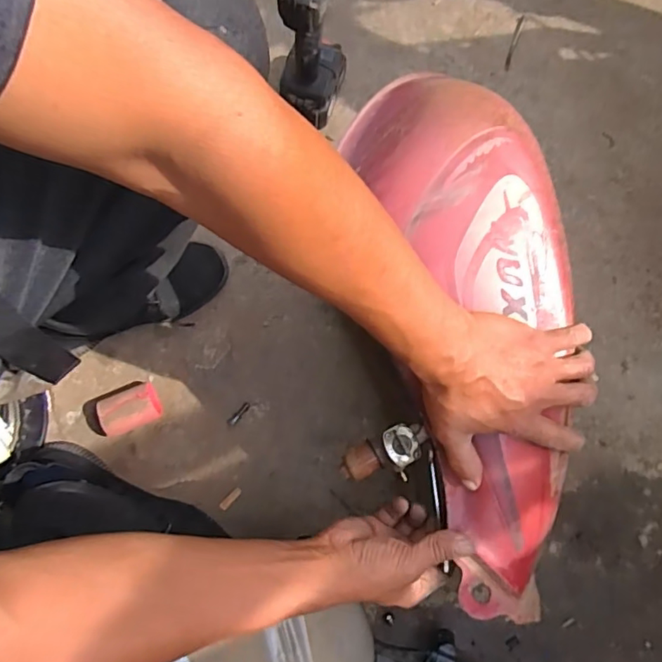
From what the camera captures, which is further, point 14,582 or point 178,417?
point 178,417

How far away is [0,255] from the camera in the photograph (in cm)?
35.2

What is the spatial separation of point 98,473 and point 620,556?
0.631 m

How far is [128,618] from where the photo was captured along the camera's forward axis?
339 mm

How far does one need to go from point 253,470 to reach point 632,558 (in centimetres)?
48.1

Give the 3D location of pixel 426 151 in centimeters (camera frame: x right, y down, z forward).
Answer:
(7.8, -14.6, 42.9)

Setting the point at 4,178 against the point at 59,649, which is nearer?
the point at 59,649

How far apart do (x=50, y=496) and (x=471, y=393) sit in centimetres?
42.9

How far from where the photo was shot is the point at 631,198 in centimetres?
74.8

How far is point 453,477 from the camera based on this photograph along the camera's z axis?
1.516ft

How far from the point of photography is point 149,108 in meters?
0.204

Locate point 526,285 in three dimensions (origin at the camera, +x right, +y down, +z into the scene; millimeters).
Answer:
(160, -37, 434)

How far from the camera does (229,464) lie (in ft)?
2.200

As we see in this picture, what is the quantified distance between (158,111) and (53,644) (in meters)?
0.302

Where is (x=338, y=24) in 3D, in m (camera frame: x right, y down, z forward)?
(0.011, -0.459, 0.792)

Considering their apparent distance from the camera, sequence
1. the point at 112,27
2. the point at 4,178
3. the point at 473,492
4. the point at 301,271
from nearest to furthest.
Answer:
1. the point at 112,27
2. the point at 301,271
3. the point at 4,178
4. the point at 473,492

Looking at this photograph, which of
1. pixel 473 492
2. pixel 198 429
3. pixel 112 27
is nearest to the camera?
pixel 112 27

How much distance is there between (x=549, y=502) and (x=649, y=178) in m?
0.532

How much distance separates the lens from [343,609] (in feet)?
1.846

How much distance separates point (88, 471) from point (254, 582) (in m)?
0.284

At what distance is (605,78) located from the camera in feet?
2.563

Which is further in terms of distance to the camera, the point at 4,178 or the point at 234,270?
the point at 234,270

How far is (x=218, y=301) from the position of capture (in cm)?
70.7
